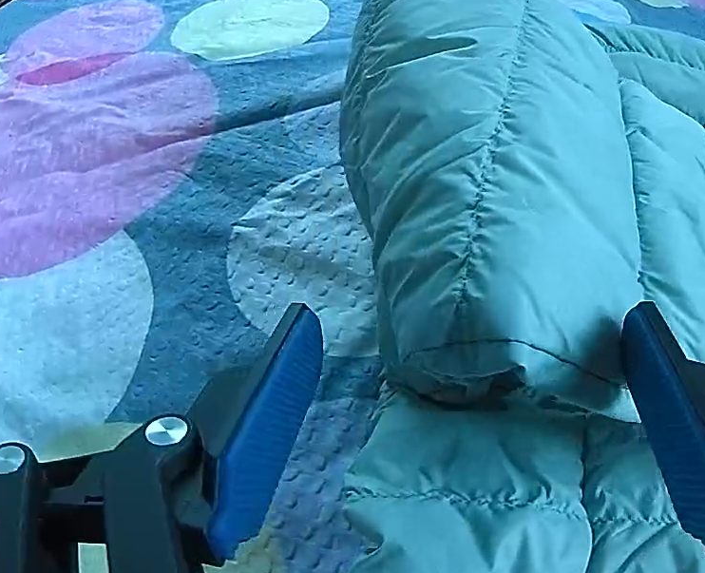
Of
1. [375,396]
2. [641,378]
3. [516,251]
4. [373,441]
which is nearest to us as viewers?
[641,378]

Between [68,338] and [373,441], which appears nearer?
[373,441]

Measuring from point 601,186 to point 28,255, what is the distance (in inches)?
8.54

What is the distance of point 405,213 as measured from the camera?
0.136 meters

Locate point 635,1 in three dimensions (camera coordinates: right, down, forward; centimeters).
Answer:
(21.6, -21.9, 37.8)

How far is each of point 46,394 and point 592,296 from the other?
17.7cm

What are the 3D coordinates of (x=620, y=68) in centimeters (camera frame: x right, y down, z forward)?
(13.4, -10.8, 25.8)

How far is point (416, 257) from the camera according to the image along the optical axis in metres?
0.128

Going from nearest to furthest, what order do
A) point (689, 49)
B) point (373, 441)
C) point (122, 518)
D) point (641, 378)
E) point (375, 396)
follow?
point (122, 518) → point (641, 378) → point (373, 441) → point (375, 396) → point (689, 49)

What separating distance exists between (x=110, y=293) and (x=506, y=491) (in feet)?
0.506

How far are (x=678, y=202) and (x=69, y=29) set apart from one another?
0.374 meters

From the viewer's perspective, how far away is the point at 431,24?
161 millimetres

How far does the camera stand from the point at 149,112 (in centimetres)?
27.7

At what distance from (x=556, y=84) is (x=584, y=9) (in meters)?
0.274

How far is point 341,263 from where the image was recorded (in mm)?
217

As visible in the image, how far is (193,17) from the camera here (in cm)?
34.4

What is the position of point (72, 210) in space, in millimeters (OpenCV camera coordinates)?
(-123, -27, 234)

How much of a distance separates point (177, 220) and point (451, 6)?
0.134 metres

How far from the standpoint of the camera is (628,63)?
259mm

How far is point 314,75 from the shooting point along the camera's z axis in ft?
0.963

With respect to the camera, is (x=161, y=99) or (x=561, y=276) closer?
(x=561, y=276)

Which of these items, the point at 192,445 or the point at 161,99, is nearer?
the point at 192,445

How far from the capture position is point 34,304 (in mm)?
206
